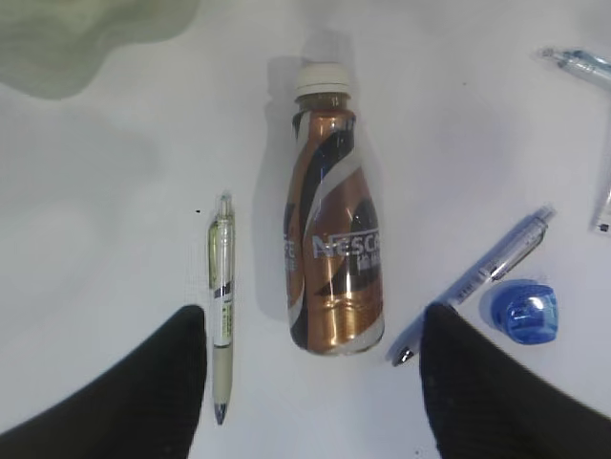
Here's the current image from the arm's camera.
Along the tool's pointing axis, how far past the tip is the coffee bottle at (332, 258)?
A. 12.7 cm
B. 2.1 cm
C. 6.9 cm
D. 3.8 cm

A.

Tell me the sideways offset of the coffee bottle at (332, 258) relative to the end effector. (Unit: centimetres)

Right 1.1 cm.

